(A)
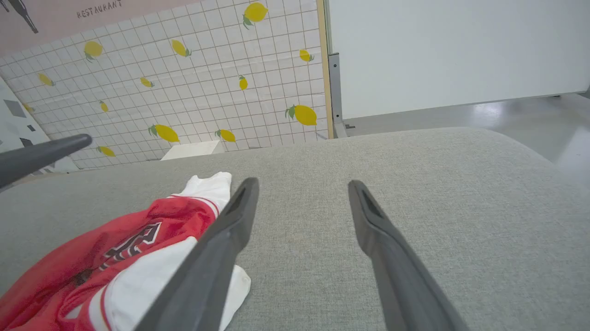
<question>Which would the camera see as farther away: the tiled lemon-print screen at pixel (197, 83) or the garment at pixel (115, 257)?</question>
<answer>The tiled lemon-print screen is more distant.</answer>
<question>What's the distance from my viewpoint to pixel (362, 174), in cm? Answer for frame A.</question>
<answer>30.5 centimetres from the camera.</answer>
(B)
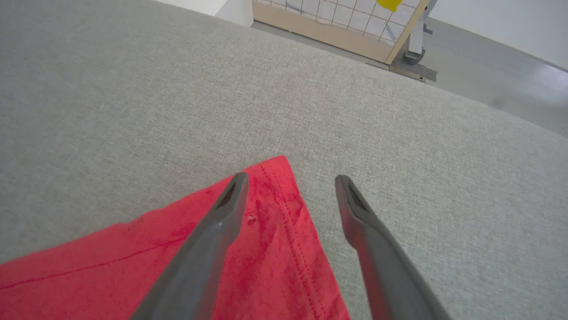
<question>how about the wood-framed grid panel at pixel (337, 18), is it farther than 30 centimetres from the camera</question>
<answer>yes</answer>
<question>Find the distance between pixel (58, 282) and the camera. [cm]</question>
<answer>Roughly 11.4 centimetres from the viewpoint.</answer>
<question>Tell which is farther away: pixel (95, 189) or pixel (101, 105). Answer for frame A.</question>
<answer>It's pixel (101, 105).</answer>
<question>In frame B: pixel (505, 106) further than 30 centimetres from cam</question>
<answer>yes</answer>
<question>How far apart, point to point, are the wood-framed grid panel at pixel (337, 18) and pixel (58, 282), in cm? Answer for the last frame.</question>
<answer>I'd say 76.3 centimetres.</answer>
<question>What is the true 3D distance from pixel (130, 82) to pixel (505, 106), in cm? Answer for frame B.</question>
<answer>Best guess: 99.5 centimetres.</answer>
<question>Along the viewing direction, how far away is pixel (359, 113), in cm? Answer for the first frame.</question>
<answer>Roughly 106.8 centimetres.</answer>
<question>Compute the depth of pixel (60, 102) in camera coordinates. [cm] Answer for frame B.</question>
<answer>I'd estimate 15.6 centimetres.</answer>
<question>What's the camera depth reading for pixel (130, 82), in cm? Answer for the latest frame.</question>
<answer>16.9 centimetres, roughly.</answer>
